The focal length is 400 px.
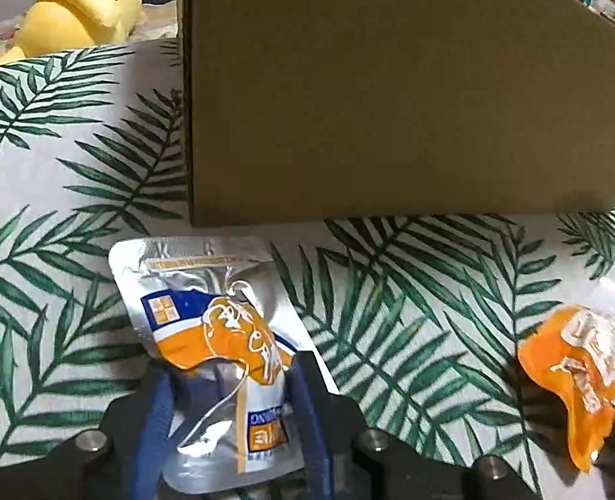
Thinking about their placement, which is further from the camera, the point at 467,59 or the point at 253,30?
the point at 467,59

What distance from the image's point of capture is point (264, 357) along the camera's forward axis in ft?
0.36

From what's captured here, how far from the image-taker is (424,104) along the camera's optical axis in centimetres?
12.8

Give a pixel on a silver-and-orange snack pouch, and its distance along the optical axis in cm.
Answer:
(215, 352), 10.3 cm

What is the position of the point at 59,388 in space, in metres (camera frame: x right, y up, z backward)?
(-0.080, -0.046, -0.108)

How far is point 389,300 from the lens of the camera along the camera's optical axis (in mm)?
158

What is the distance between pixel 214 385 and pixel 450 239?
5.26 inches

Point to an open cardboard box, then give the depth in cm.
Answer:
(371, 91), 11.9 cm

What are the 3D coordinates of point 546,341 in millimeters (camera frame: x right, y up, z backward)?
(106, -38, -150)

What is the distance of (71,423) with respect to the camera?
102 millimetres

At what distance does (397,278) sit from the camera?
0.17 meters

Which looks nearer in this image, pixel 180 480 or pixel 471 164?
pixel 180 480

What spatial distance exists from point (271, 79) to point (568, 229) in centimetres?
21.5

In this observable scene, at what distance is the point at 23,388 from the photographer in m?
0.10

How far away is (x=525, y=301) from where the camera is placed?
17.5 centimetres

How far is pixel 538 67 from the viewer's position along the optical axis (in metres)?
0.12

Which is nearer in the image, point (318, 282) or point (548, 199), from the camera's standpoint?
point (318, 282)

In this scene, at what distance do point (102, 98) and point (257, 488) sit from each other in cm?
21.7

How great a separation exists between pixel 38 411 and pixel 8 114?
0.18 meters

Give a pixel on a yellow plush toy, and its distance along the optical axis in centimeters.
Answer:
[84, 6], 53.4 centimeters
